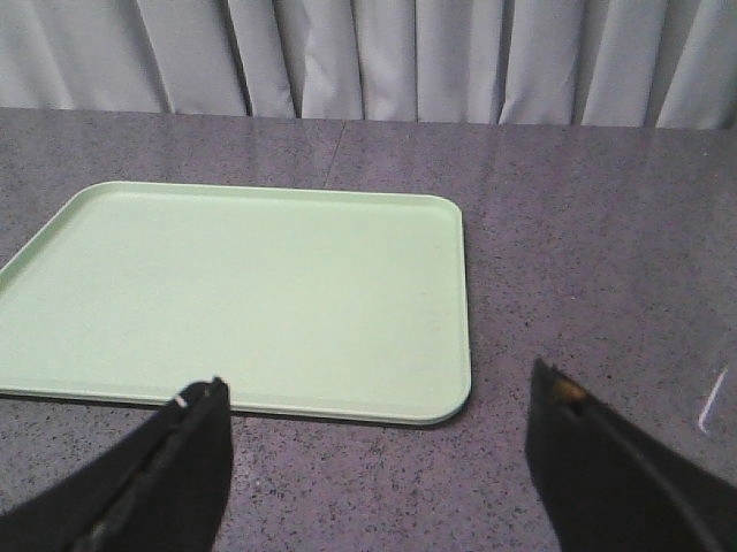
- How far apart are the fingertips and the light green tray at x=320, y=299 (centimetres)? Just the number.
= 33.1
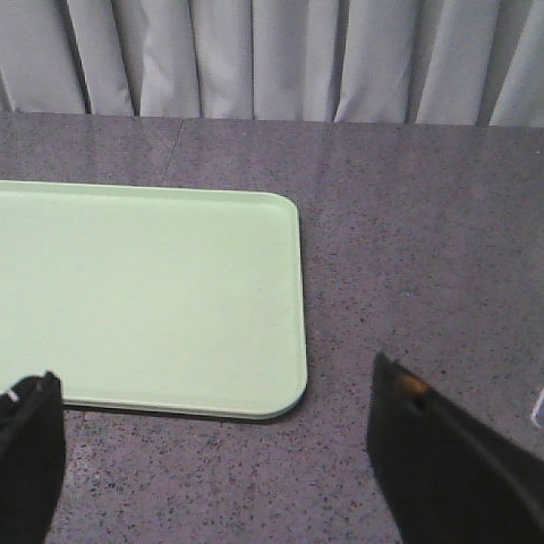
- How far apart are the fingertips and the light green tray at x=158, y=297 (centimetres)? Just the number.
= 32.9
